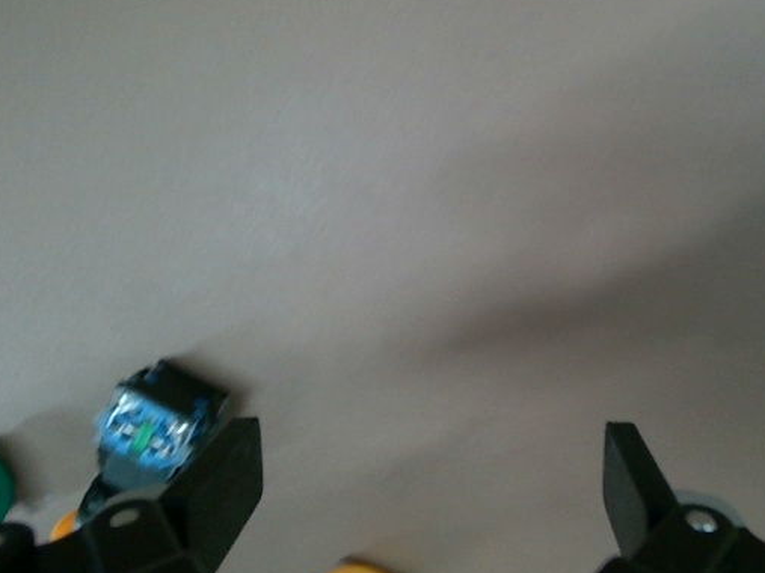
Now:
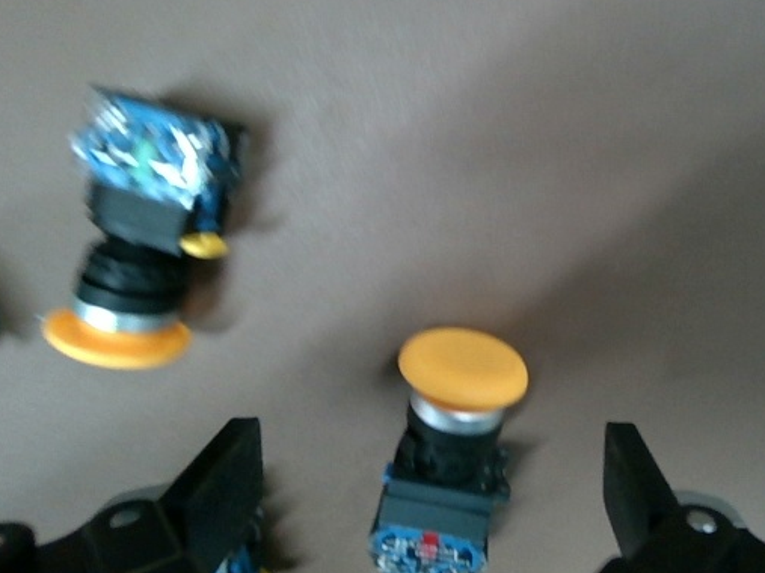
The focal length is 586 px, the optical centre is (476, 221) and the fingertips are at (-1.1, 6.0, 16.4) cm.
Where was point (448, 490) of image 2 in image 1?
out of view
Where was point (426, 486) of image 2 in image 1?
out of view
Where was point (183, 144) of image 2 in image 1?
[172, 432]
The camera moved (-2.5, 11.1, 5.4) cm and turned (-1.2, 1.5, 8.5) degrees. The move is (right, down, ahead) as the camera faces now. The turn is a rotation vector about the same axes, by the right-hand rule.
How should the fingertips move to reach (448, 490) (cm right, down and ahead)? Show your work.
Same point in image 1: out of view, so can't triangulate
Depth ≈ 17.5 cm
Right of the camera = (x − centre x) × depth ÷ focal length = (448 − 476) × 17.5 ÷ 586 = -0.8 cm
Down from the camera = (y − centre y) × depth ÷ focal length = (490 − 221) × 17.5 ÷ 586 = 8.0 cm
From the fingertips = (right, down, depth) − fingertips = (-0.8, 8.0, 17.5) − (-1.1, 6.0, 16.4) = (0.3, 2.0, 1.1) cm
Between the fingers? no
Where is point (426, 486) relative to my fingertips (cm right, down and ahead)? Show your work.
Same point in image 1: out of view, so can't triangulate
Depth ≈ 17.4 cm
Right of the camera = (x − centre x) × depth ÷ focal length = (426 − 476) × 17.4 ÷ 586 = -1.5 cm
Down from the camera = (y − centre y) × depth ÷ focal length = (486 − 221) × 17.4 ÷ 586 = 7.9 cm
From the fingertips = (right, down, depth) − fingertips = (-1.5, 7.9, 17.4) − (-1.1, 6.0, 16.4) = (-0.4, 1.9, 1.0) cm
Between the fingers? no
